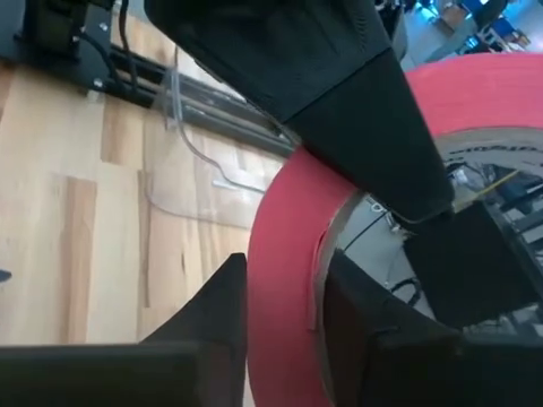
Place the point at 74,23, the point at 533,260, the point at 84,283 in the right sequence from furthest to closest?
the point at 533,260 > the point at 74,23 > the point at 84,283

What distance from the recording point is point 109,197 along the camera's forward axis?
358mm

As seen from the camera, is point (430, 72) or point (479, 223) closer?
point (430, 72)

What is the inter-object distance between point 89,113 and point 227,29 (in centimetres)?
36.9

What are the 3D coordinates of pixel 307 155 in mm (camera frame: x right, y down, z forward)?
(9, -12, 95)

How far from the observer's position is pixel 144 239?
360 millimetres

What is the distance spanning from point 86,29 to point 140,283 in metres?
0.303

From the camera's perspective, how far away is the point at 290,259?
0.295ft

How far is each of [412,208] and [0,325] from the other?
0.293m

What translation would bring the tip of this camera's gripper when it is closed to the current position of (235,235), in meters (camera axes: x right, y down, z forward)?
(-0.046, 0.020, 0.332)

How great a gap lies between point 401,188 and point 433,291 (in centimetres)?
250.5

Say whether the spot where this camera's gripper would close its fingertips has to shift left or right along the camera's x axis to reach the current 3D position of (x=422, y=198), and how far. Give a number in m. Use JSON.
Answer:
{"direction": "right", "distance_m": 0.031}

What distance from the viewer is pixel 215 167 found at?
476 mm

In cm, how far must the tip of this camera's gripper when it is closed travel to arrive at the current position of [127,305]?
25.3

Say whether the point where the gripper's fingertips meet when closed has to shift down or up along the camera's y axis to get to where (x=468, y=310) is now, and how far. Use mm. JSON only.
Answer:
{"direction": "down", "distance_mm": 593}

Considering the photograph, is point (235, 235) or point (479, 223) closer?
point (235, 235)

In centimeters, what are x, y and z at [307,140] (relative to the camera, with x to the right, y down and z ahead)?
(0.8, -1.5, 8.7)

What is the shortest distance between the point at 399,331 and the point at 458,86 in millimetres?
62

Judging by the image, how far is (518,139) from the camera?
9.1 centimetres

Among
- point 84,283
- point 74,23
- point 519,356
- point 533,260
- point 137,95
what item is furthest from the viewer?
point 533,260

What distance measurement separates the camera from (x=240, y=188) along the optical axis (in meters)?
0.486

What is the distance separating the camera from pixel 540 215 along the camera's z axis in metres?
2.356

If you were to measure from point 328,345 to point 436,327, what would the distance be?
1.05 inches

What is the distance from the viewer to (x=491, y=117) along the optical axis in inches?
3.51

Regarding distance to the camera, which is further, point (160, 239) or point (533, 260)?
point (533, 260)

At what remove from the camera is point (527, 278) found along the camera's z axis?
1.964 m

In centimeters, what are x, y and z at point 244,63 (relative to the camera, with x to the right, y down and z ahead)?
(-0.6, -3.3, 8.7)
